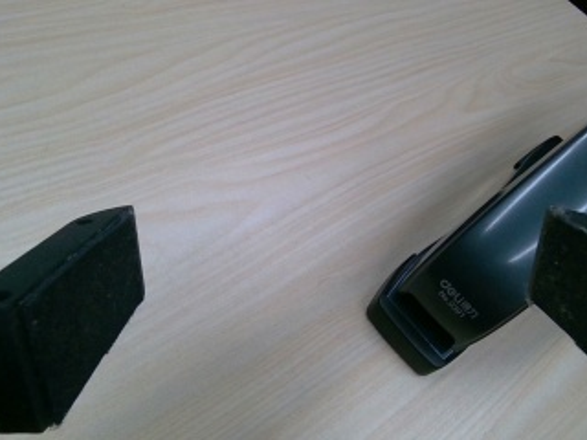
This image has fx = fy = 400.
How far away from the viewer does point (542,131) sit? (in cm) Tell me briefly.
Seen from the camera, point (542,131) lies at a depth of 32.8 cm.
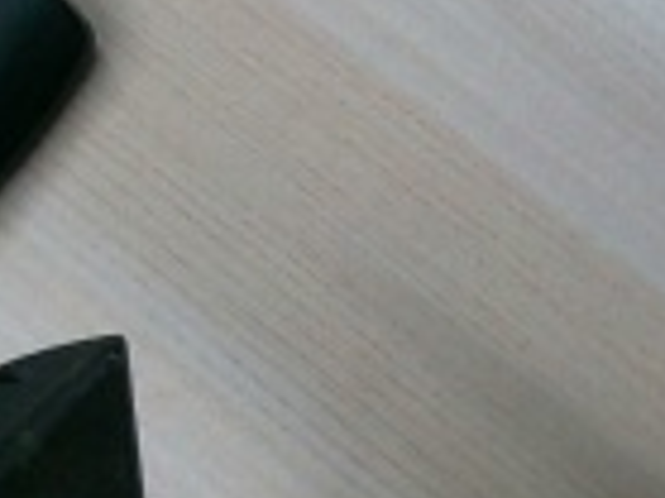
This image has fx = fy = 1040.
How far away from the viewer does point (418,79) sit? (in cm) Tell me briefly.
Seen from the camera, point (418,79) lies at a depth of 16.0 cm.
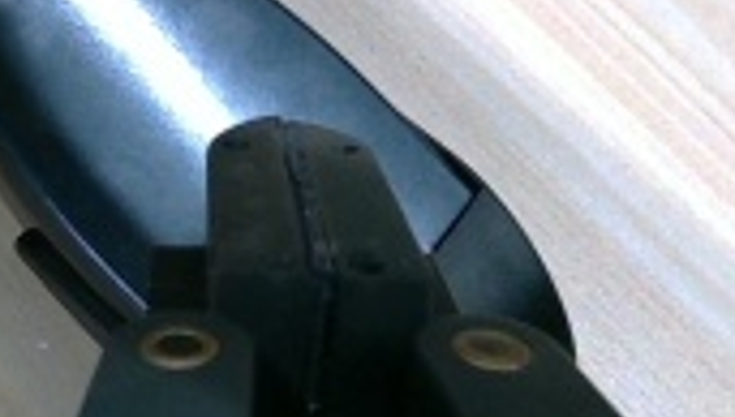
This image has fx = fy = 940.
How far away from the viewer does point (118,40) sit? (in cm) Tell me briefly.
Seen from the camera, point (118,40) lies at a depth of 12.1 cm.
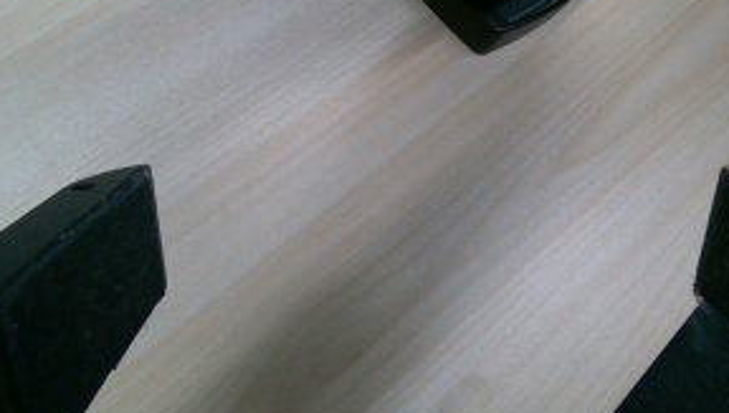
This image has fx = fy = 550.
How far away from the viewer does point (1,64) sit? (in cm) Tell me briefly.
Seen from the camera, point (1,64) lies at a depth of 16.1 cm.
